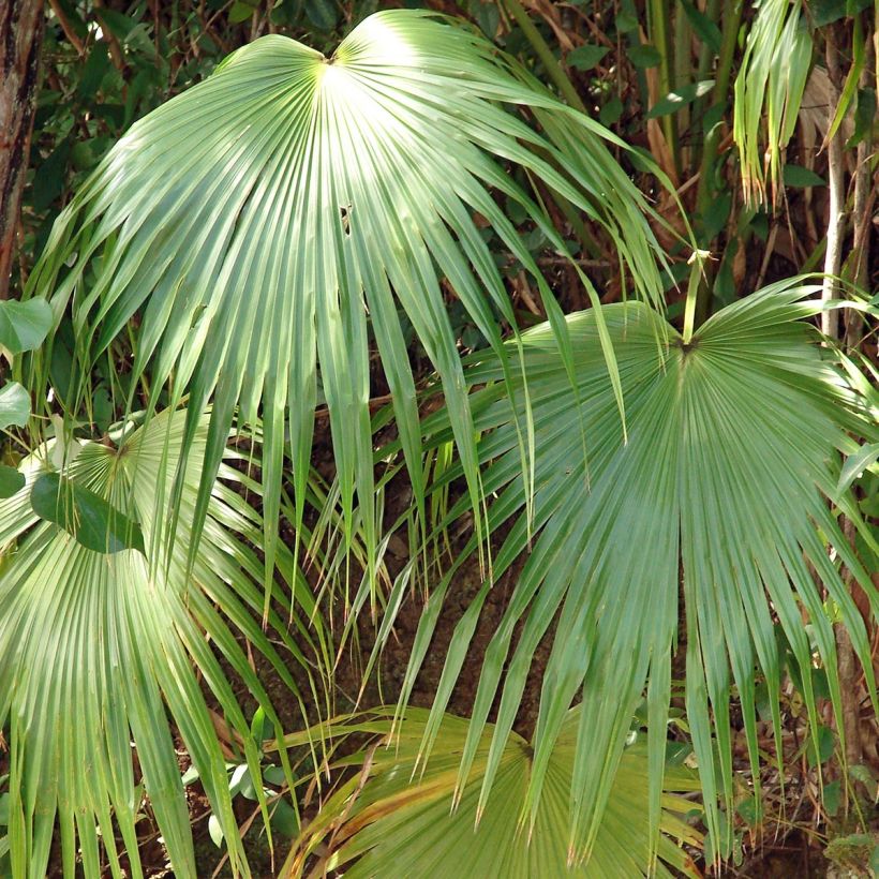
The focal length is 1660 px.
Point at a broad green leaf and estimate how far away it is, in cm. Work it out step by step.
Pixel: (85, 515)
Edge pixels: (33, 486), (144, 550)
Span in pixels = sqrt((144 - 33)^2 + (550 - 486)^2) = 128 px
Actual span: about 19.3 cm
Distance = focal length * actual span / span in pixels = 1660 * 19.3 / 128 = 250.3 cm
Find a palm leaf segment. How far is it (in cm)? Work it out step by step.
Pixel: (326, 234)
Edge pixels: (77, 332), (600, 127)
Span in pixels = sqrt((600 - 77)^2 + (332 - 127)^2) = 562 px
Actual span: about 79.5 cm
Distance = focal length * actual span / span in pixels = 1660 * 79.5 / 562 = 234.8 cm
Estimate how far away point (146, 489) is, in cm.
275.8
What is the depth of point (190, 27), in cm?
363.5
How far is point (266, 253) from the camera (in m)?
2.311
